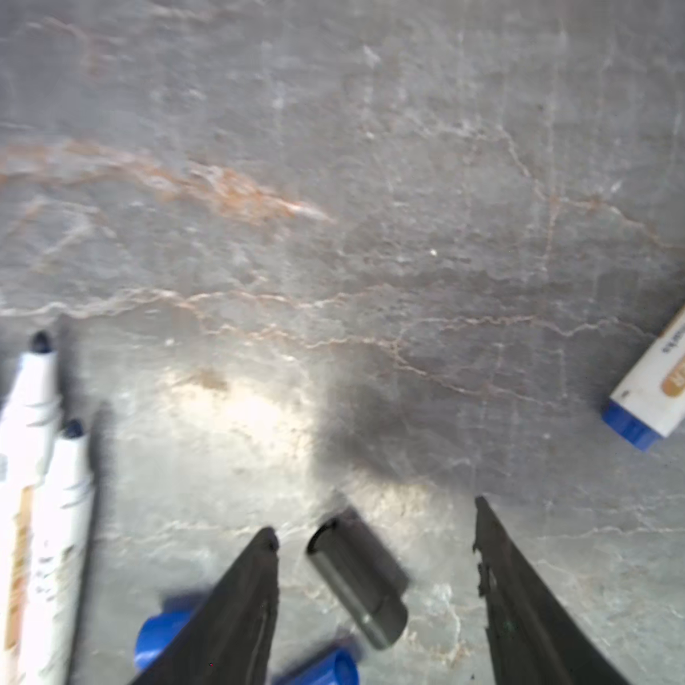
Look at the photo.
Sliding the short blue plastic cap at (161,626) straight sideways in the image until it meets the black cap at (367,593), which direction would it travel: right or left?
right
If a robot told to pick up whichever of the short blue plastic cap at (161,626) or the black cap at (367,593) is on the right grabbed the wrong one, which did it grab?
the short blue plastic cap
